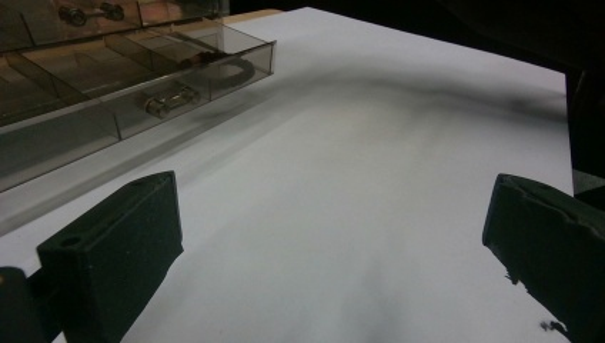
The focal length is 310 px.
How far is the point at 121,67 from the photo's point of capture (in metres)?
0.235

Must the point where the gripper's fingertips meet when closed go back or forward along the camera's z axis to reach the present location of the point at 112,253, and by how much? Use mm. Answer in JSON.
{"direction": "back", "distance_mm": 53}

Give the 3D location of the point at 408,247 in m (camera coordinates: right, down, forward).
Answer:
(0.064, 0.046, 0.187)

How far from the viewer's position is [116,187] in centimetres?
20.1

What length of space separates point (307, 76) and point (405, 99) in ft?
0.390

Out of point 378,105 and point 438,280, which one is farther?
point 378,105

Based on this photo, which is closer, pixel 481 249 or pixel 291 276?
pixel 291 276

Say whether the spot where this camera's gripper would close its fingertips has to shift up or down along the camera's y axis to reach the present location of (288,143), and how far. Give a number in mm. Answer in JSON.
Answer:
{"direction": "up", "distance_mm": 31}

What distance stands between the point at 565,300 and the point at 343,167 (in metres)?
0.181

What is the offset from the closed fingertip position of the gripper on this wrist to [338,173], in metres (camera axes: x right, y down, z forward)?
(0.018, -0.006, 0.123)

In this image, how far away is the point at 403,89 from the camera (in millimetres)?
376

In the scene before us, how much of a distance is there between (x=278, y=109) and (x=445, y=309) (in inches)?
8.67

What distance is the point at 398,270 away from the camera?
0.173m

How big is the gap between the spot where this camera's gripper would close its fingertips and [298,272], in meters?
0.072

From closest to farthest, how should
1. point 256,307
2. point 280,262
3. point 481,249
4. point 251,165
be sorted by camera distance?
point 256,307 → point 280,262 → point 481,249 → point 251,165

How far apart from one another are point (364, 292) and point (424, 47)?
48.0 cm

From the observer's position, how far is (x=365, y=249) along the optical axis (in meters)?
0.183

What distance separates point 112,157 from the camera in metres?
0.223

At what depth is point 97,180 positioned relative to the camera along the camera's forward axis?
0.670ft

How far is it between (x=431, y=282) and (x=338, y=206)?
0.071 metres

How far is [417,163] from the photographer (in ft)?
0.841

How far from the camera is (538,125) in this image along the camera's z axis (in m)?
0.336

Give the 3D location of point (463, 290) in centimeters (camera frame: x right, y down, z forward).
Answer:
(8.7, 6.5, 16.7)

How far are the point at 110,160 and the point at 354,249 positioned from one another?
0.181 meters

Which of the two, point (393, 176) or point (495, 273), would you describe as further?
point (393, 176)

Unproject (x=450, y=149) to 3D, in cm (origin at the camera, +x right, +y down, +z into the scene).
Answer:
(13.3, -2.0, 27.8)

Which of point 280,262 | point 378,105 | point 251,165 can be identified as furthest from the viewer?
point 378,105
